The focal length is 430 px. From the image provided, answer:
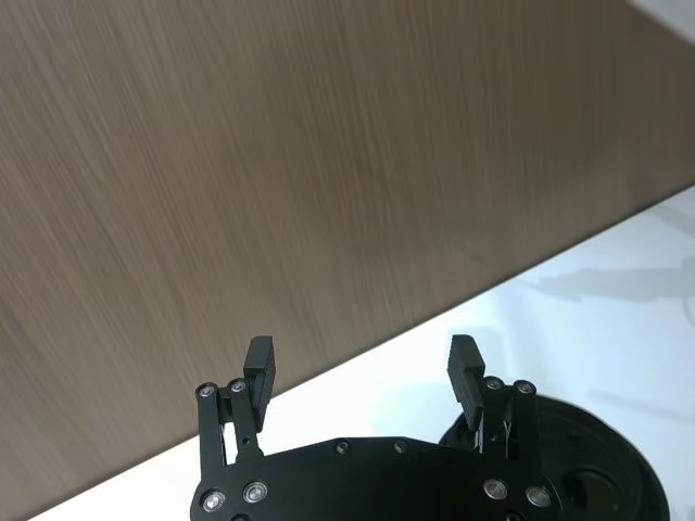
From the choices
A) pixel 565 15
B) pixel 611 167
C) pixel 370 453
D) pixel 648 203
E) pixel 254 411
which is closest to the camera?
pixel 370 453

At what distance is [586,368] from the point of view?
1.148ft

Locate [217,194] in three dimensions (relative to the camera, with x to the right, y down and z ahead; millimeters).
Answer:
(-102, -54, 340)

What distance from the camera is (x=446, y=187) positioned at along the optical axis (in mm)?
432

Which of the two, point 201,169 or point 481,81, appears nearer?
point 201,169

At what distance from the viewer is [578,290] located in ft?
1.476

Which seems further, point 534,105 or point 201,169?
point 534,105

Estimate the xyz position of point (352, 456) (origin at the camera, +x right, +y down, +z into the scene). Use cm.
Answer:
(0.2, 5.8, 12.6)

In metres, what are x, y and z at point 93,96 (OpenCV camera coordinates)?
(-0.171, -0.113, 0.286)

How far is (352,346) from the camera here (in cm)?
44.0

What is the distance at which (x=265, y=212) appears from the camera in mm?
360

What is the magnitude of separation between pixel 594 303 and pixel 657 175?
276 millimetres

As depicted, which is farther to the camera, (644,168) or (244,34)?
(644,168)

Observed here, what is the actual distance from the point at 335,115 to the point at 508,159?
20.7 cm

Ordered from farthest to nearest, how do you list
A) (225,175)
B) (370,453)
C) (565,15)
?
(565,15) → (225,175) → (370,453)

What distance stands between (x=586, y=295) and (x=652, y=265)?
0.092 metres

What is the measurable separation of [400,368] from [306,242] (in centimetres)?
14.9

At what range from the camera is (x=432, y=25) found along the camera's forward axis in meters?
0.375

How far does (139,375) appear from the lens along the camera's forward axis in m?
0.355

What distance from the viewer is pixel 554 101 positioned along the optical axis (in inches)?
18.10

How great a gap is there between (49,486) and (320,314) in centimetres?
26.7

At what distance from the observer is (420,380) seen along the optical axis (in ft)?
1.271

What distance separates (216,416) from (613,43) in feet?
1.829
